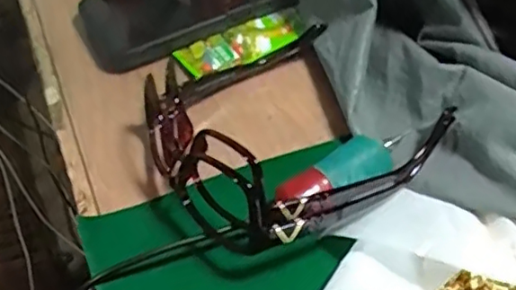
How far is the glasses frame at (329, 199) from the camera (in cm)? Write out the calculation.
Edge pixels: (145, 79), (451, 126)
Actual size: about 19.2 cm
Apparent size = sqrt((451 - 145)^2 + (126 - 79)^2) = 310 px
Focal length: about 620 px
Depth = focal length * actual size / apparent size = 620 * 19.2 / 310 = 38.4 cm
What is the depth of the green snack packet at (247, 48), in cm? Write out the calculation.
Edge pixels: (182, 69), (303, 20)
Actual size: about 9.6 cm
Apparent size = sqrt((303 - 182)^2 + (69 - 20)^2) = 131 px
Depth = focal length * actual size / apparent size = 620 * 9.6 / 131 = 45.4 cm
